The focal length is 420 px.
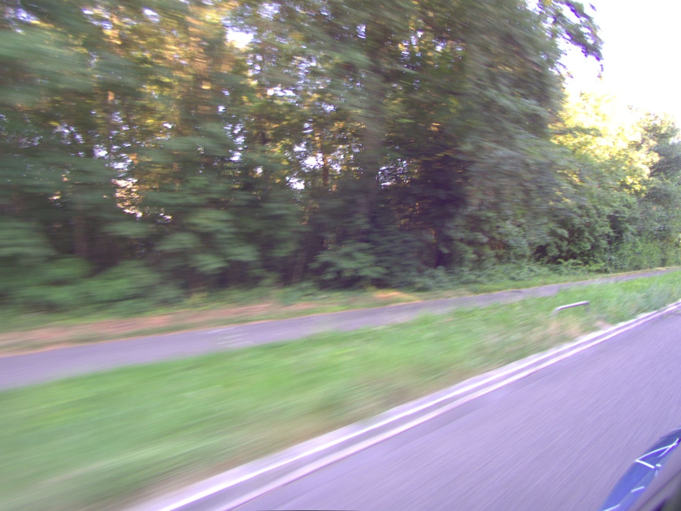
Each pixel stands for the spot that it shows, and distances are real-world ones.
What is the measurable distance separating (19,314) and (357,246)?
8.53m

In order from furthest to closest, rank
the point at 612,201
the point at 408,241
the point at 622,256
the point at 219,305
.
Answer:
the point at 622,256 > the point at 612,201 > the point at 408,241 > the point at 219,305

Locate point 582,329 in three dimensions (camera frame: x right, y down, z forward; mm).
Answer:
(4079, 1206, 7520)

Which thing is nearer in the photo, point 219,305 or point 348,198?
point 219,305

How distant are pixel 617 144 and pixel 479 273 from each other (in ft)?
58.8

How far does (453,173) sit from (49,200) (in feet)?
36.5

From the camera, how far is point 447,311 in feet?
30.8

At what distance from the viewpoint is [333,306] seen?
33.0ft

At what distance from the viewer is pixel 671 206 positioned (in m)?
35.4

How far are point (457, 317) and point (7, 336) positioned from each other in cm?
785

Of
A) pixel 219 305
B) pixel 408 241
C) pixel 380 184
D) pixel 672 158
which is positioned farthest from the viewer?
pixel 672 158

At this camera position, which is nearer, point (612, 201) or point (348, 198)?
point (348, 198)

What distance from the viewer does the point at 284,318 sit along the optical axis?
872 cm

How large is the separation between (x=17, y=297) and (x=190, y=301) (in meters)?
3.11

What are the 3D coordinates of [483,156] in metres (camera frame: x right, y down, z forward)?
(2.81, -1.89, 8.59)

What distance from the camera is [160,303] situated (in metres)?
8.98

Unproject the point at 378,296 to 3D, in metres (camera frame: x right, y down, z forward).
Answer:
(1.06, 1.12, 12.12)

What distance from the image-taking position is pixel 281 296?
34.5ft

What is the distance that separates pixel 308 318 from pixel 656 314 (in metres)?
8.36

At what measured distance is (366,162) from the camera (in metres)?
11.5

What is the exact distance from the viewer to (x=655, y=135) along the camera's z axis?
32.4m

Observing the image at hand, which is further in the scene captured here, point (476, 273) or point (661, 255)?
point (661, 255)

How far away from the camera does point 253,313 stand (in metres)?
8.82
